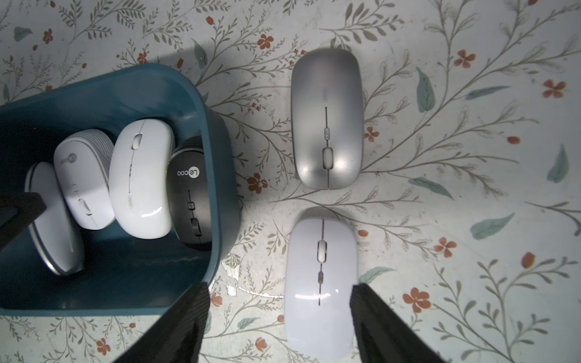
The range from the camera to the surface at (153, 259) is 212 millimeters.
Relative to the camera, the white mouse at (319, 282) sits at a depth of 159 millimeters.
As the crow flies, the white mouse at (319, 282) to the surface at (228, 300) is 98 millimeters.
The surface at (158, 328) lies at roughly 66 millimeters from the camera.
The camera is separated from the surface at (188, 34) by 209 millimeters.
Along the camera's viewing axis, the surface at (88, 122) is 197 millimeters out.
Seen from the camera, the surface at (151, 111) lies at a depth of 194 millimeters.
